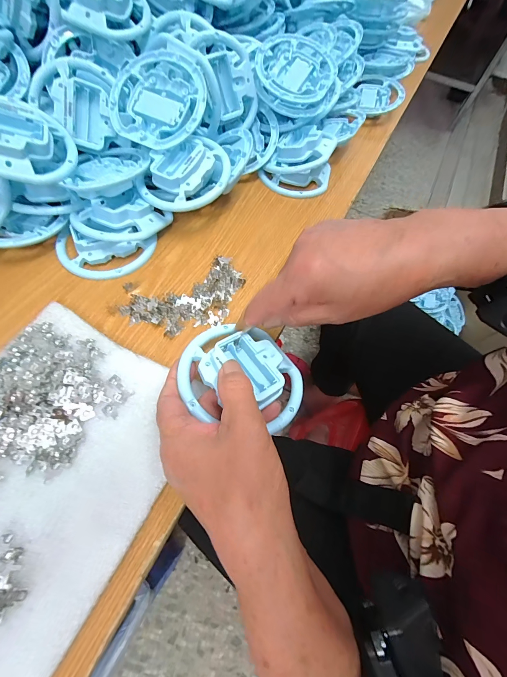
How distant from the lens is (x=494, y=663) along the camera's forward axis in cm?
15.3

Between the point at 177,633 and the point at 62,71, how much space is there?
44.74 inches

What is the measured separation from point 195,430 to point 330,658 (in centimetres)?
13.4

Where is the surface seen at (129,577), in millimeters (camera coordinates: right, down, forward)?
(-85, 163, 202)

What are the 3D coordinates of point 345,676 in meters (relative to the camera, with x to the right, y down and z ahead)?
(0.048, 0.174, 0.152)

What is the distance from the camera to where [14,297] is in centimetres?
29.6

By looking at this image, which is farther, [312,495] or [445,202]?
[445,202]

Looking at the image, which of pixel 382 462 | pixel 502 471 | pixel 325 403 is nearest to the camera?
pixel 502 471

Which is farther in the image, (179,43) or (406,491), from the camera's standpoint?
(179,43)

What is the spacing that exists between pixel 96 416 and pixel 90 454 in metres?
0.029

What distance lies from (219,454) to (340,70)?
22.73 inches

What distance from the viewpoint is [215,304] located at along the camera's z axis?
0.302 meters

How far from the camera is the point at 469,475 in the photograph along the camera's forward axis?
0.215 metres

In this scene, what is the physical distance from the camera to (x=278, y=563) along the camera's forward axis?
0.492 ft

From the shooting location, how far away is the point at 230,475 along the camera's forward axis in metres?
0.165

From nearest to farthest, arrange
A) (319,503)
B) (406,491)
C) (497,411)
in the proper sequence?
(497,411) < (406,491) < (319,503)

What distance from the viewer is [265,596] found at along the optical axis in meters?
0.149

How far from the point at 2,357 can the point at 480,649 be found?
0.385 meters

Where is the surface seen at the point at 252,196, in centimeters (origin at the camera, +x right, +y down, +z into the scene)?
(-0.1, -19.0, 39.6)

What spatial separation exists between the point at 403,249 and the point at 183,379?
182mm

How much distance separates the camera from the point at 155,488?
22.0cm

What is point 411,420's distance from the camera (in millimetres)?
302

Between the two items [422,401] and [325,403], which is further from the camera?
[325,403]
